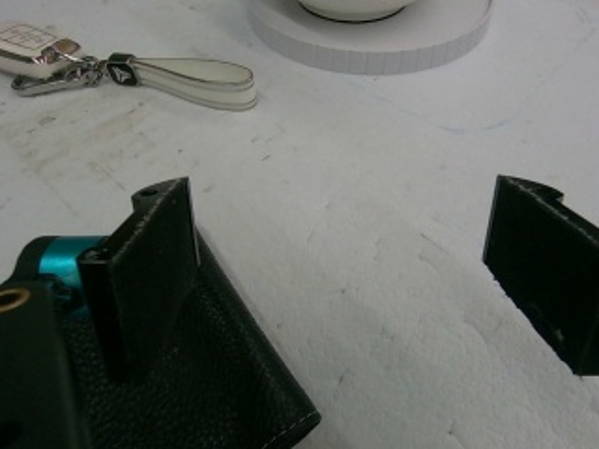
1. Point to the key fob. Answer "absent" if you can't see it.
[17, 45]
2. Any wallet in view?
yes
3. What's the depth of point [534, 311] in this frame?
approximately 9.0 cm
